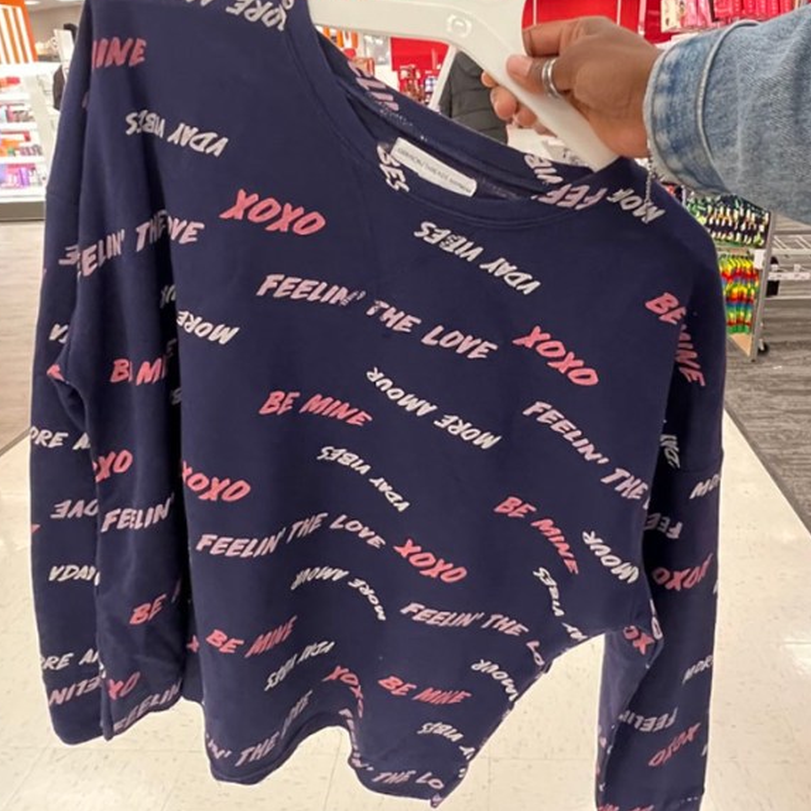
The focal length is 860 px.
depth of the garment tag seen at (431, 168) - 695 mm
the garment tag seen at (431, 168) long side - 74 mm
